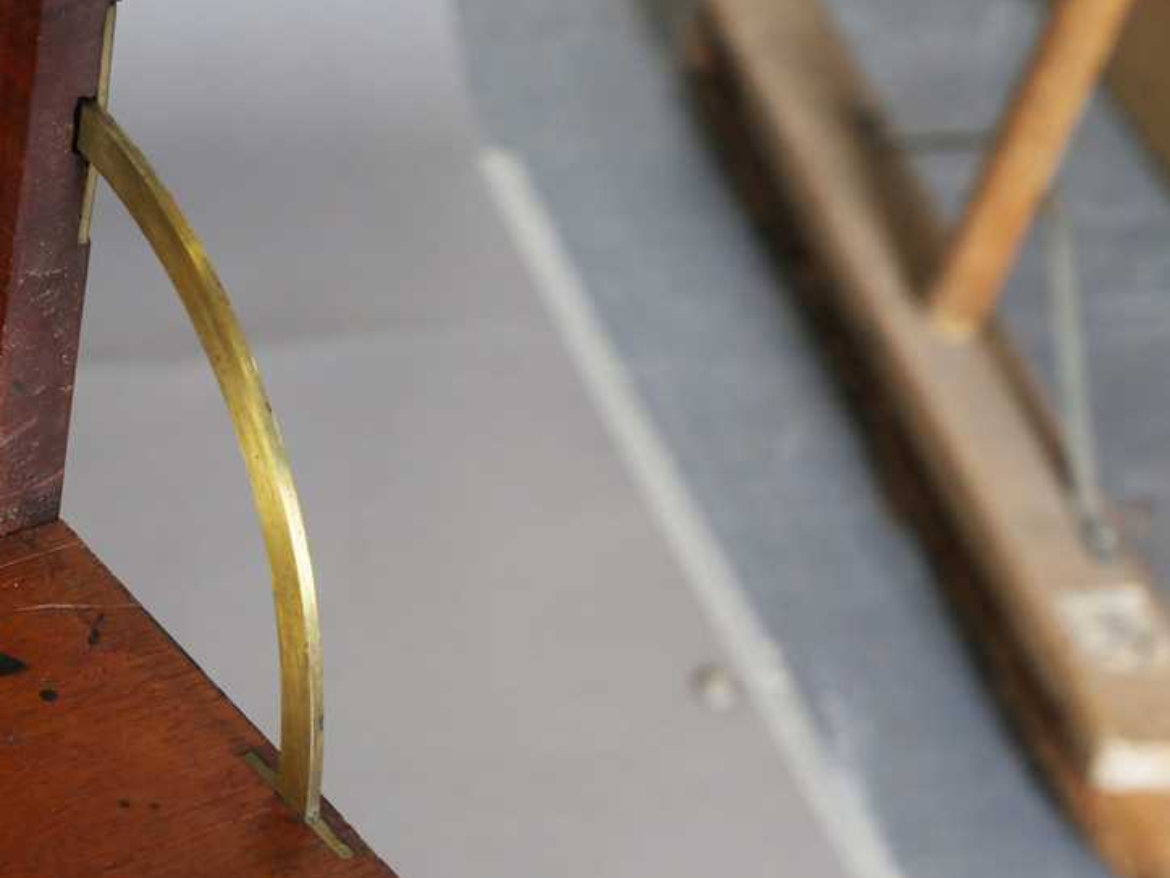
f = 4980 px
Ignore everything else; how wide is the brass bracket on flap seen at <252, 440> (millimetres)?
10 millimetres.

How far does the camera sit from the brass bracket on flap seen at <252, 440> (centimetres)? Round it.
126 centimetres.

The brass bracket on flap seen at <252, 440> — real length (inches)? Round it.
9 inches.

